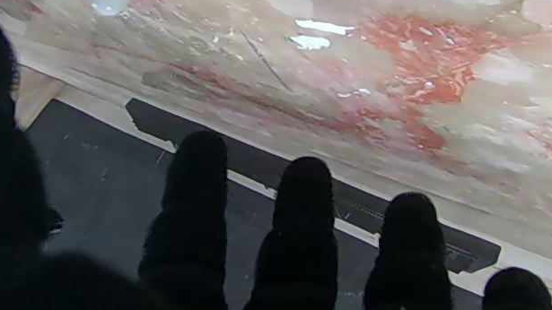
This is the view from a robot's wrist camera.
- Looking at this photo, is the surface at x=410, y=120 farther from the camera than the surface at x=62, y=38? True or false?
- false
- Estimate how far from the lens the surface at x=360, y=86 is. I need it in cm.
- 36.4 cm
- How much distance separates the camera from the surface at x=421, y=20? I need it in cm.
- 25.0 cm
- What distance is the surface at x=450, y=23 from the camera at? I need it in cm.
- 24.3 cm
